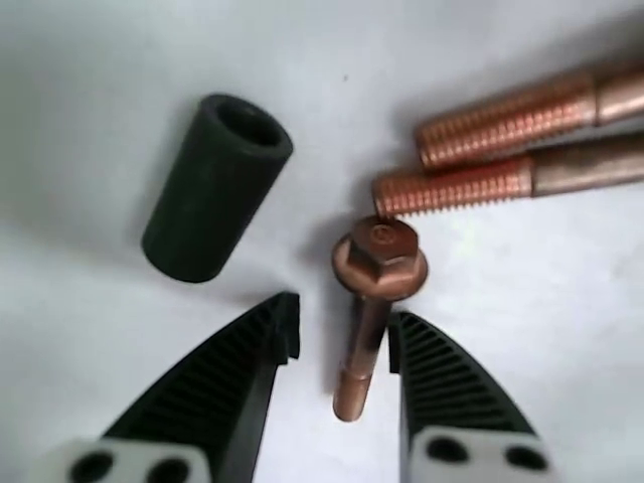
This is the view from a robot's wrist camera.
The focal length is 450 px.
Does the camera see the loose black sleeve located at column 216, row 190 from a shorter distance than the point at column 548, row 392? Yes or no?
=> yes
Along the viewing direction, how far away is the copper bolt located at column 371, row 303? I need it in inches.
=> around 4.4in
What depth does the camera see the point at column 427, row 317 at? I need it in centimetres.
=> around 12.3cm
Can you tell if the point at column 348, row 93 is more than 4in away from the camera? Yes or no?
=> no
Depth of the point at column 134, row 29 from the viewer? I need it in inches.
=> around 3.3in
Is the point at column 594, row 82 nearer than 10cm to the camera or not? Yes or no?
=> yes
